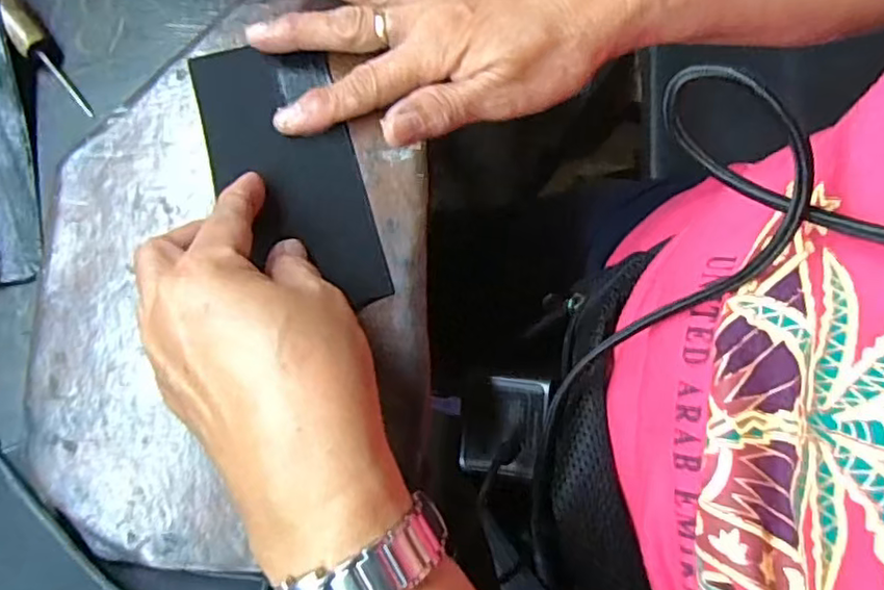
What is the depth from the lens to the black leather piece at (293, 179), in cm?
29.9
